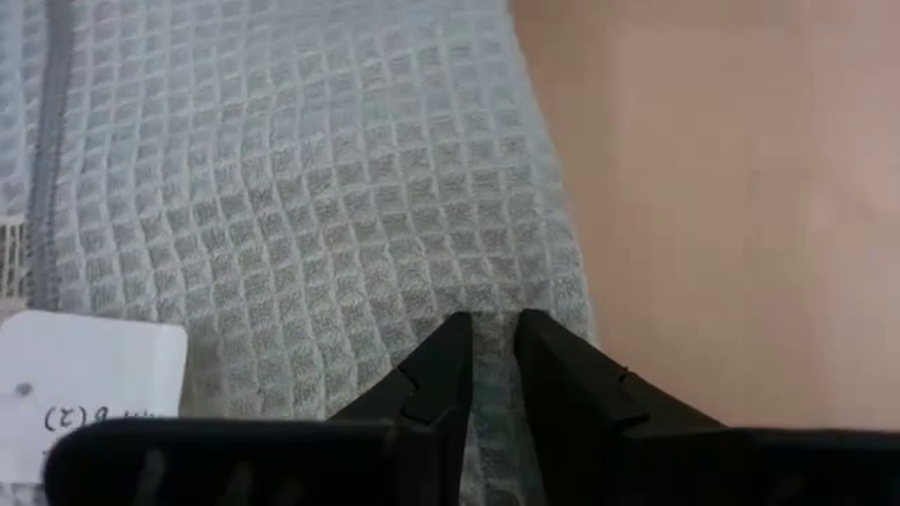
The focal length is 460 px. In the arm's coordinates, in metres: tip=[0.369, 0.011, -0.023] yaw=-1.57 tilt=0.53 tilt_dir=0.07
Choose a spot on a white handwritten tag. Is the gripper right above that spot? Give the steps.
White handwritten tag: at (92, 370)
Where the gripper would land: (496, 337)
Error right in the picture ≈ -0.088 m
Error up in the picture ≈ -0.008 m
Picture right, in the arm's axes = (cos(yaw), sin(yaw)) = (cos(-1.57), sin(-1.57)) = (0.001, -1.000)
Picture up, in the arm's axes = (-sin(yaw), cos(yaw)) = (1.000, 0.001)
Move = error right * picture right + error up * picture up = -0.088 * (0.001, -1.000) + (-0.008) * (1.000, 0.001) = (-0.008, 0.088) m
Goal = tip + move = (0.369, 0.011) + (-0.008, 0.088) = (0.361, 0.099) m
Distance to move = sqrt((-0.008)^2 + 0.088^2) = 0.088 m
Lined up (within 0.02 m)? 0.088 >= 0.02, so no
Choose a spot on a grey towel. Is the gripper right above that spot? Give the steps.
Grey towel: at (307, 198)
Where the gripper would land: (496, 337)
Error right in the picture ≈ -0.043 m
Error up in the picture ≈ 0.031 m
Picture right, in the arm's axes = (cos(yaw), sin(yaw)) = (cos(-1.57), sin(-1.57)) = (0.001, -1.000)
Picture up, in the arm's axes = (-sin(yaw), cos(yaw)) = (1.000, 0.001)
Move = error right * picture right + error up * picture up = -0.043 * (0.001, -1.000) + 0.031 * (1.000, 0.001) = (0.031, 0.043) m
Goal = tip + move = (0.369, 0.011) + (0.031, 0.043) = (0.400, 0.054) m
Distance to move = sqrt(0.031^2 + 0.043^2) = 0.053 m
Lined up (within 0.02 m)? 0.053 >= 0.02, so no
